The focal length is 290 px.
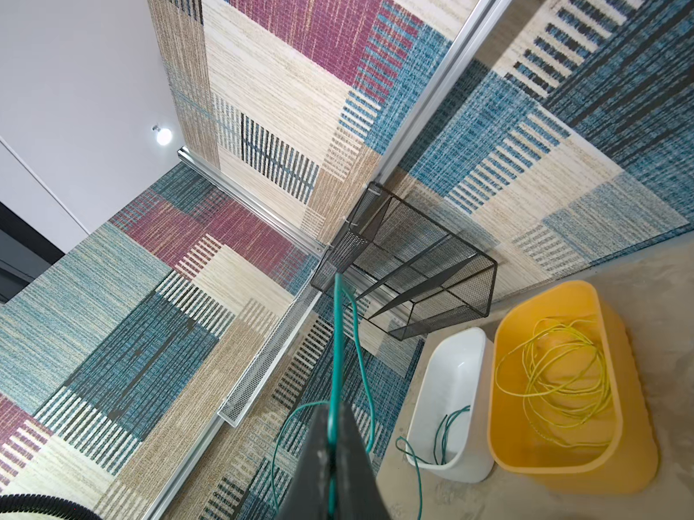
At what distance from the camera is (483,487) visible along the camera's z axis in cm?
45.1

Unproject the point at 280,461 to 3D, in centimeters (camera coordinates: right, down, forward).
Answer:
(-16.5, 46.7, 72.1)

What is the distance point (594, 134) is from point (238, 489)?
3.014ft

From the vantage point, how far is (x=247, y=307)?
2.703 ft

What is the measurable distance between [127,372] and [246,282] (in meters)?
0.343

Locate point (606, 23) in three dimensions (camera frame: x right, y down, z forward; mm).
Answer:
(283, -243, 332)

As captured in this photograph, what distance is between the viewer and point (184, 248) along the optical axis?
0.820 m

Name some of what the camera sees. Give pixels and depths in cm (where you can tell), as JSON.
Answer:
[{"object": "yellow bin", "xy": [637, 450], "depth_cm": 29.1}, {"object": "ceiling lamp", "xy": [163, 134]}, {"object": "yellow cable", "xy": [527, 363]}]

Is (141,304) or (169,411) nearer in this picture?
(169,411)

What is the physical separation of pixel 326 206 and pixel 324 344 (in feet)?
1.230

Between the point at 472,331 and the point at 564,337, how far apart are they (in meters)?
0.150

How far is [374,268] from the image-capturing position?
0.874 m

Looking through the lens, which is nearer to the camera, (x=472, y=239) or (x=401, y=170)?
(x=401, y=170)

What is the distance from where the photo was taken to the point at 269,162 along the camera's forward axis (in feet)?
2.474

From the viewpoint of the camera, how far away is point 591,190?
459 millimetres

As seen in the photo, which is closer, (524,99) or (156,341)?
(524,99)

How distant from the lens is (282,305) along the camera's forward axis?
0.862 m

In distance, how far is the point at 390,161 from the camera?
528 millimetres
